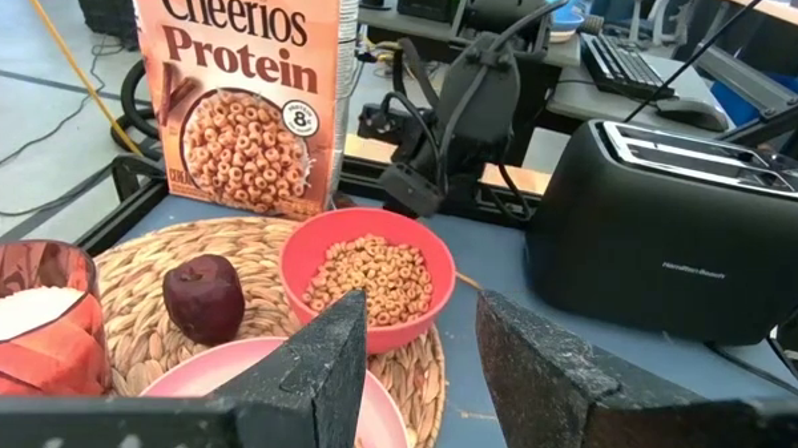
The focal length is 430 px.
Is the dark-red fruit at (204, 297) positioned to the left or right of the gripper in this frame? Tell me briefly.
From what I can see, left.

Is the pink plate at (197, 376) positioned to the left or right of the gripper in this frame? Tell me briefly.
From what I can see, left.

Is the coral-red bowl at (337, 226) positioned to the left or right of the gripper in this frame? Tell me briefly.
From what I can see, left.

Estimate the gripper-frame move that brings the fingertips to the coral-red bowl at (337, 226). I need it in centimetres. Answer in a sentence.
It's 6.2 cm left, 7.9 cm down and 30.1 cm forward in the gripper's frame.

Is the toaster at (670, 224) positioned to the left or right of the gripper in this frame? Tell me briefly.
From what I can see, right.

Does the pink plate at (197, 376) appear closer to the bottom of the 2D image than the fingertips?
Yes.

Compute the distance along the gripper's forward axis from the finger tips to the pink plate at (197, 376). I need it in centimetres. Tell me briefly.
About 16.6 cm.

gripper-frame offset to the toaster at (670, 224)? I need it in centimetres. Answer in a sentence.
The hand-frame displacement from the fingertips to the toaster at (670, 224) is 23.3 cm right, 6.1 cm down and 25.6 cm forward.

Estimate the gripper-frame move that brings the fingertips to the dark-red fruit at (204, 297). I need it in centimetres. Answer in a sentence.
Using the gripper's own axes, the move from the fingertips to the dark-red fruit at (204, 297) is 15.0 cm left, 9.8 cm down and 19.1 cm forward.

